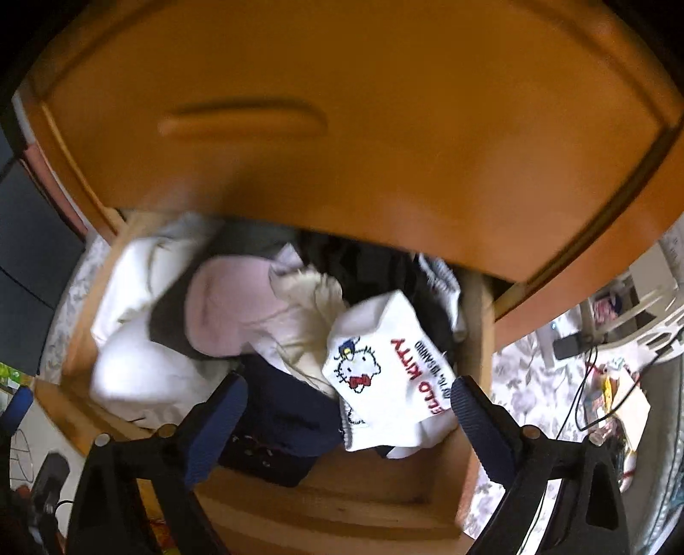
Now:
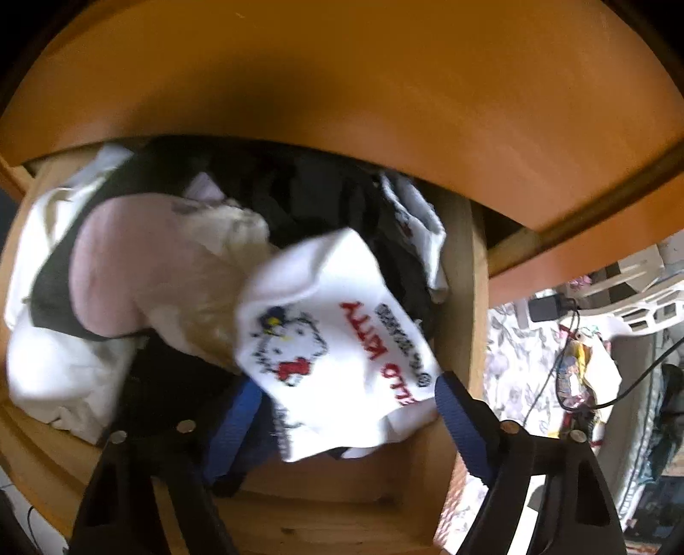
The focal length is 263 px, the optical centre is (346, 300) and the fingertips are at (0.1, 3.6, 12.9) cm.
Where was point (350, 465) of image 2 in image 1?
[393, 465]
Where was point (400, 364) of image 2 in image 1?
[431, 382]
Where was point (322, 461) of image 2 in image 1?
[373, 457]
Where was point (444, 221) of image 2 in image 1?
[461, 282]
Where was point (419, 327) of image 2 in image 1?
[445, 356]
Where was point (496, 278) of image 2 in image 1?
[501, 320]
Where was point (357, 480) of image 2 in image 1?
[397, 479]
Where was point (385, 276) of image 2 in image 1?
[421, 322]
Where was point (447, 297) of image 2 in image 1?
[466, 337]
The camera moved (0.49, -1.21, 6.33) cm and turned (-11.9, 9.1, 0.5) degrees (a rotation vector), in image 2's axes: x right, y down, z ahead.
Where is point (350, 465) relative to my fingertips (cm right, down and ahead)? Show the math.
Same point in image 1: (393, 465)
Lens distortion: too large to triangulate
Depth by eye ~ 14.7 cm
Right of the camera ~ 0.3 cm
Down from the camera ~ 10.7 cm
From the fingertips = (right, down, depth) - fingertips = (0.3, 10.7, 14.7) - (0.1, 3.6, 12.9) = (0.2, 7.1, 1.8) cm
If I closed now, would that point be between the fingertips? no
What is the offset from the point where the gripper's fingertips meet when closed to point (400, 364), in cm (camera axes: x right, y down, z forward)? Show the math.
Same point in image 1: (431, 382)
Lens distortion: too large to triangulate
Depth by eye ~ 13.0 cm
Right of the camera = (x - centre x) * depth / focal length = (400 - 346) * 13.0 / 263 = 2.7 cm
Down from the camera = (y - centre y) * depth / focal length = (364 - 300) * 13.0 / 263 = 3.2 cm
From the fingertips = (right, down, depth) - fingertips = (2.7, 3.2, 13.0) - (0.1, 3.6, 12.9) = (2.6, -0.4, 0.1) cm
If I closed now, would that point be between the fingertips? maybe
